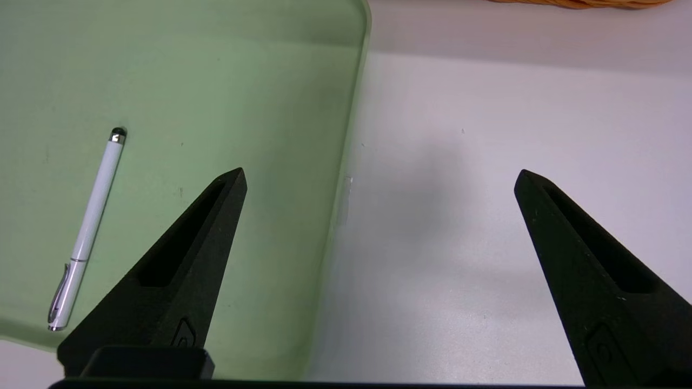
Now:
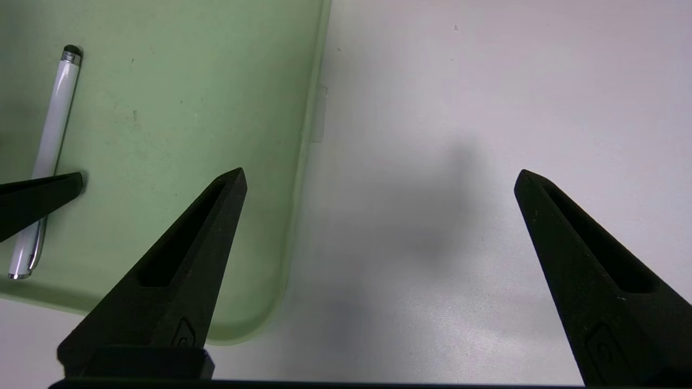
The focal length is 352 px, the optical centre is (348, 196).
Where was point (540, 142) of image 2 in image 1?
hidden
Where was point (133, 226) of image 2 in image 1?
hidden
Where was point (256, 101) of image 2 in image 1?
[278, 184]
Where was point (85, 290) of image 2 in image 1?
hidden
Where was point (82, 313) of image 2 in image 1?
hidden
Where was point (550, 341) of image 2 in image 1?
out of view
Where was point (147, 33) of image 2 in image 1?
[184, 120]
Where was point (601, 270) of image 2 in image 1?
on the gripper
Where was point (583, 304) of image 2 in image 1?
on the gripper
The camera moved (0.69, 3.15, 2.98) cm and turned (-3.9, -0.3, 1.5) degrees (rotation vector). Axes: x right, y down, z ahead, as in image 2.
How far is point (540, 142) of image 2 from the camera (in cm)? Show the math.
In image 1: hidden, so can't triangulate
Estimated depth ~ 17.7 cm
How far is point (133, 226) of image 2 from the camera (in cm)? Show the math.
In image 1: hidden, so can't triangulate
Estimated depth ~ 20.1 cm
